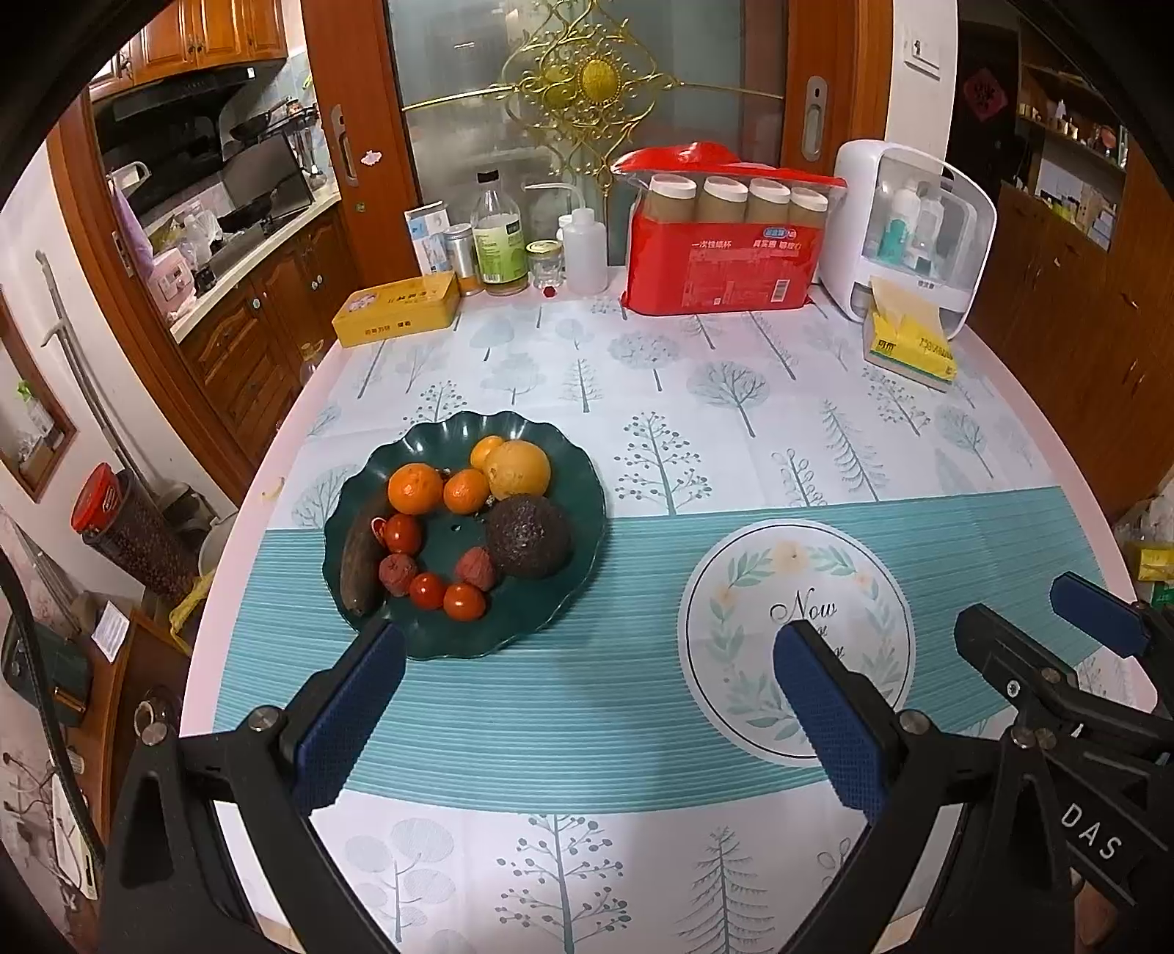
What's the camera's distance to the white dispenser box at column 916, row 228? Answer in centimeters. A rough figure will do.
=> 46
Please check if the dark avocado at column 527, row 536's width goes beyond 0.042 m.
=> Yes
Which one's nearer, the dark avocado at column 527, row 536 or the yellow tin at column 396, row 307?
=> dark avocado
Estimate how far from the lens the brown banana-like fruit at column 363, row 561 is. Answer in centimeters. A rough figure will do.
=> 31
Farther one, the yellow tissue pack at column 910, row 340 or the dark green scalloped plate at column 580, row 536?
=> yellow tissue pack
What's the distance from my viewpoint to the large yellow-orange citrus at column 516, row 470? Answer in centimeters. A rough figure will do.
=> 35
